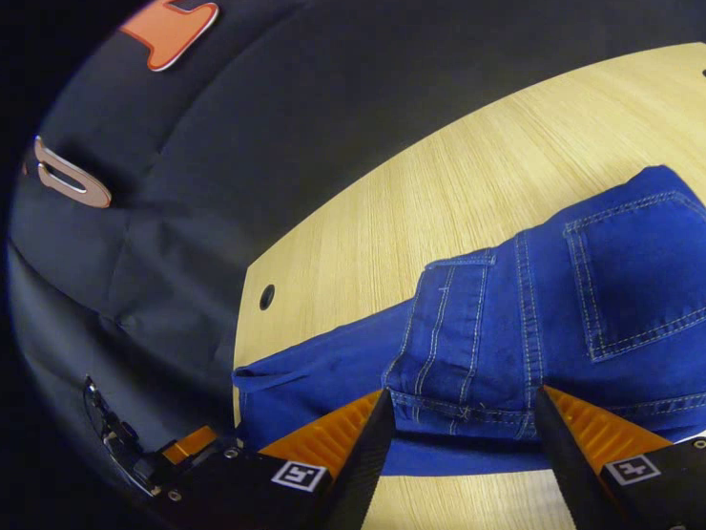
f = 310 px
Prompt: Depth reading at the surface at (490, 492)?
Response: Approx. 160 mm.

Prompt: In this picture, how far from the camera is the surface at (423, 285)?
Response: Approx. 282 mm.

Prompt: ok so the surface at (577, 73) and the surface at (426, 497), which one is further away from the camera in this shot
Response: The surface at (577, 73).

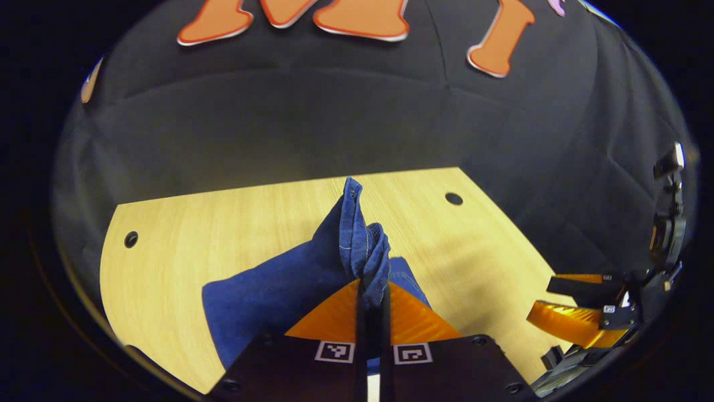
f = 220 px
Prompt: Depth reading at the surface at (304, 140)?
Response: Approx. 417 mm.

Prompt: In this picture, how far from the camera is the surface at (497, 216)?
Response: Approx. 541 mm.

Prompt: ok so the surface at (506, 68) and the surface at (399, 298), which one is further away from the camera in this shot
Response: The surface at (506, 68).

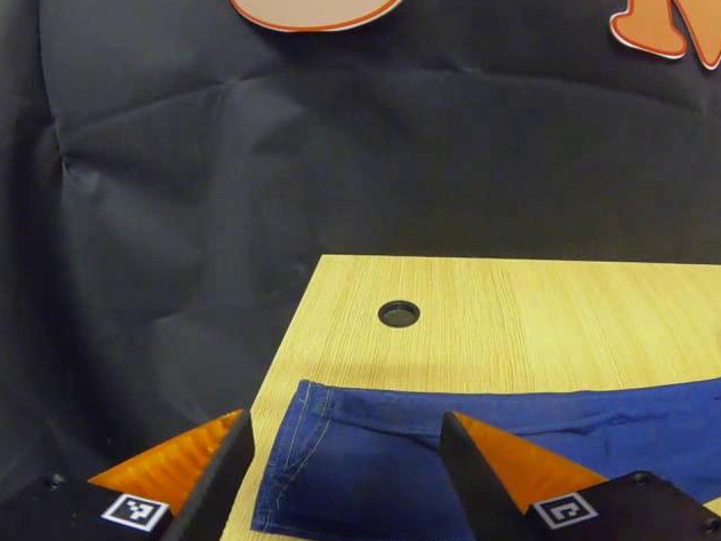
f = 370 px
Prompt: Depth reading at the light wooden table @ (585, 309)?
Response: Approx. 459 mm.

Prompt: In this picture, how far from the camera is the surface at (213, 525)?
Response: Approx. 77 mm.

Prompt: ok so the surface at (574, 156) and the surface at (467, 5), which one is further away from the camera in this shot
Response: The surface at (574, 156).

